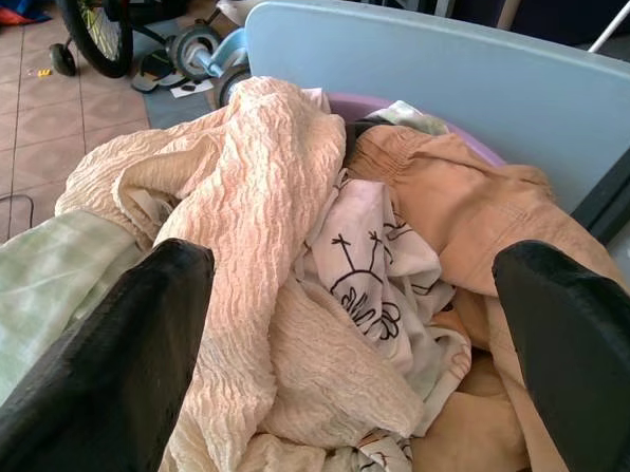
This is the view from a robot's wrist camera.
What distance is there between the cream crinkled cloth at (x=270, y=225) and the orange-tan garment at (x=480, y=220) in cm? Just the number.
12.3
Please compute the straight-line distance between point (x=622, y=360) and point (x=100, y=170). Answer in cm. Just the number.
31.8
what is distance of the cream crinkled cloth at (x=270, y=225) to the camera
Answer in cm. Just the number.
18.9
